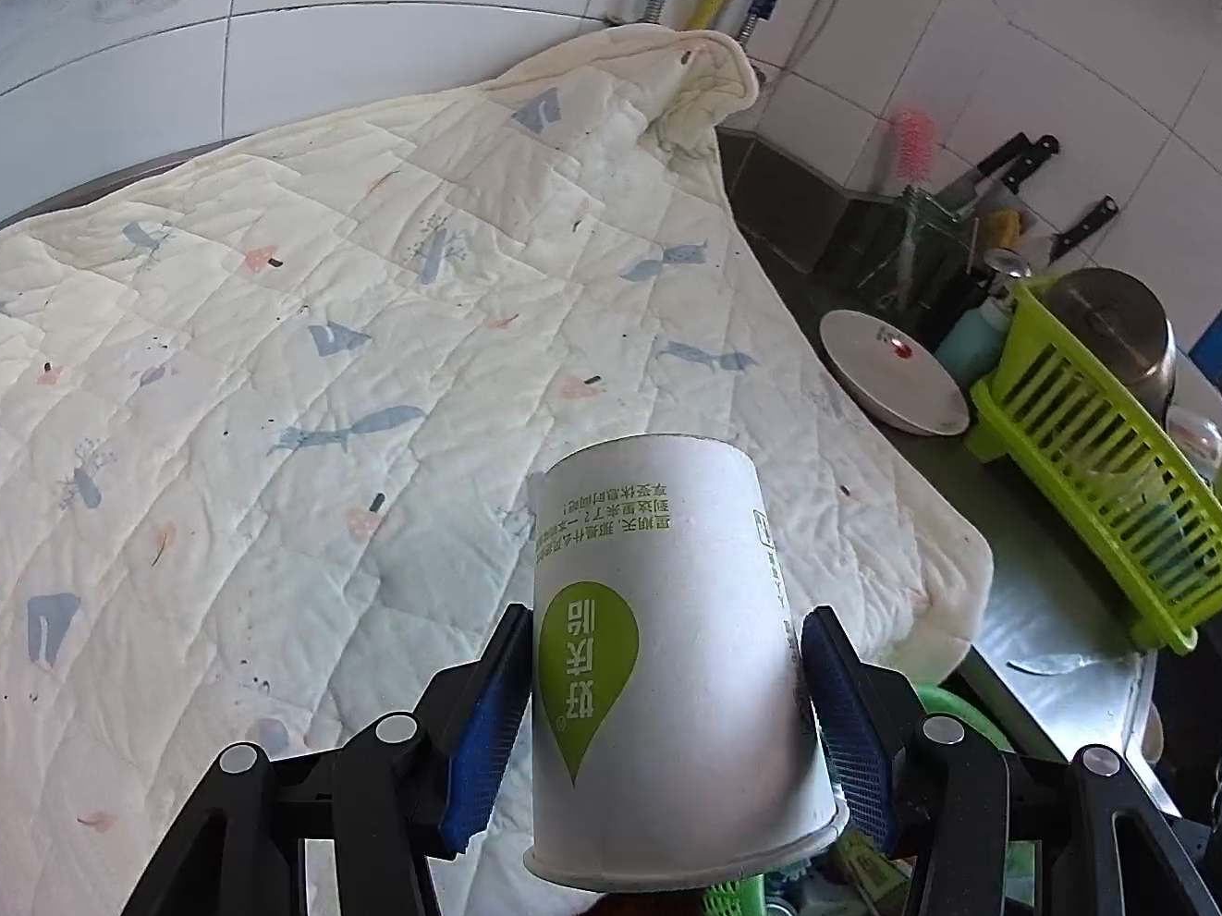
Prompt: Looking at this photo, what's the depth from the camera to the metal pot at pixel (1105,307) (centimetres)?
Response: It's about 43.3 cm away.

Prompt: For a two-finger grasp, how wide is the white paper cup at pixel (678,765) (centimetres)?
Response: Maybe 4.9 cm.

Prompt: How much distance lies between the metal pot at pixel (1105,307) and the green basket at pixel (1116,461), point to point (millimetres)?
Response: Approximately 156 mm.

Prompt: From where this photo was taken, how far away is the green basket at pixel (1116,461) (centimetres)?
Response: Depth: 42.6 cm.

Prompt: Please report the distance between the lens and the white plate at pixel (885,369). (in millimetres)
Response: Somewhere near 582 mm.

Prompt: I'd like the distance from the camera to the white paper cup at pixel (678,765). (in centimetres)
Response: Its depth is about 8.2 cm.

